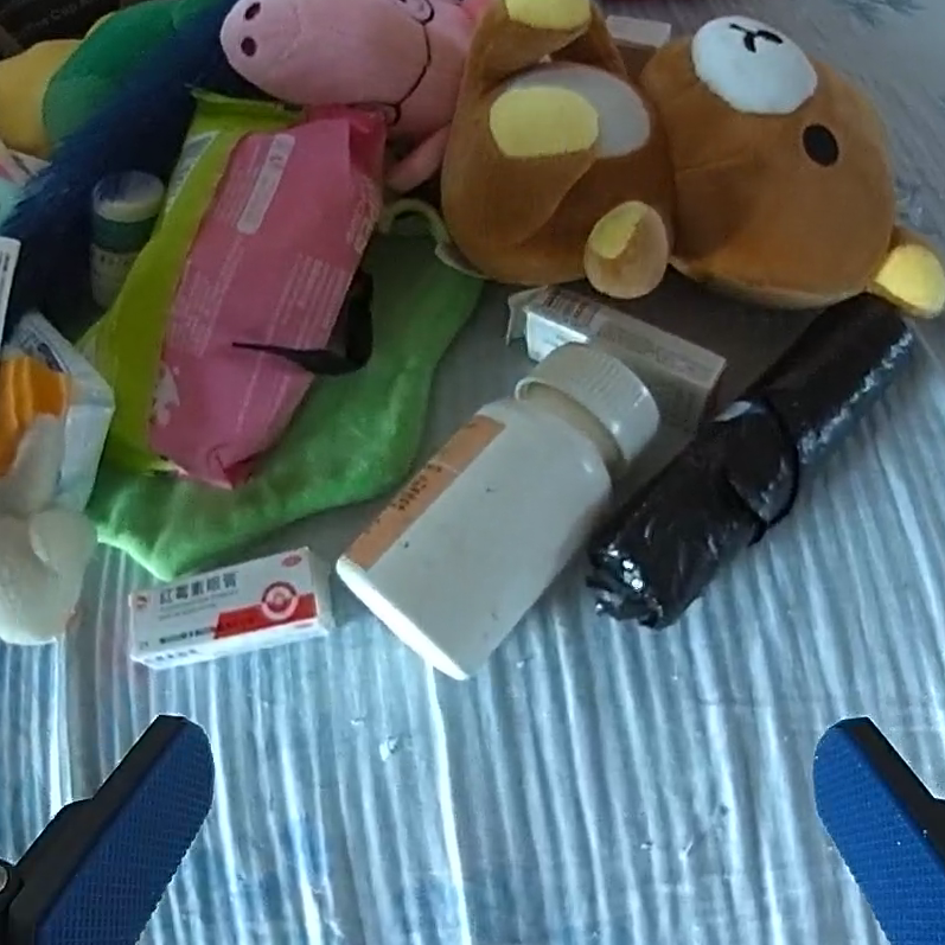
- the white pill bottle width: 4.9cm.
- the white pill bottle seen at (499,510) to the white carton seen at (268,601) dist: 8.7cm.
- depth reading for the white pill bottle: 19.9cm.
